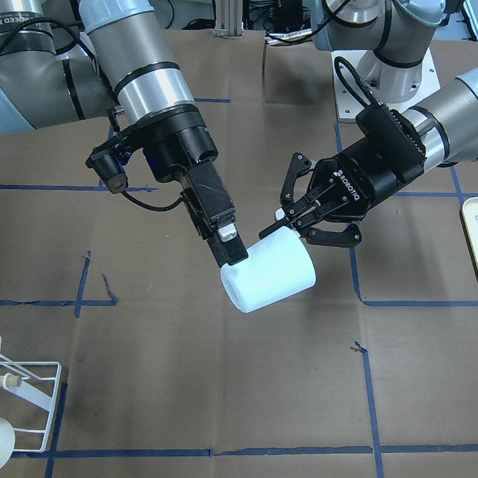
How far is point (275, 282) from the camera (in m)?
0.516
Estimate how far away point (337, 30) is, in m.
0.933
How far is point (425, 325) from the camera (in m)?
0.850
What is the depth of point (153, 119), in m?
0.499
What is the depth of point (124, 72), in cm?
50.3
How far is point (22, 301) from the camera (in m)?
0.836
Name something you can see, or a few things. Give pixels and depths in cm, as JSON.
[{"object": "black power adapter", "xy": [291, 13], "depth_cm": 221.8}]
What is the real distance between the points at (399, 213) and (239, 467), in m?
0.549
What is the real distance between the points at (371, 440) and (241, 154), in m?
0.593
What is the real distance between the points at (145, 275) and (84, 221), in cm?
16.8
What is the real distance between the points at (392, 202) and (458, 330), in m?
0.279
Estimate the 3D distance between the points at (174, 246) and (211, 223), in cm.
44.6
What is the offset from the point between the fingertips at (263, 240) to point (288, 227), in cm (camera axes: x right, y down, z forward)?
2.7, -1.4, -1.4
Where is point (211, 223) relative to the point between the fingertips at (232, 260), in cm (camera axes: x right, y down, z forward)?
-1.7, -4.0, -5.7
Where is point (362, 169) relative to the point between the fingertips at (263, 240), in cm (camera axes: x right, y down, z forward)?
10.8, -7.8, -1.7
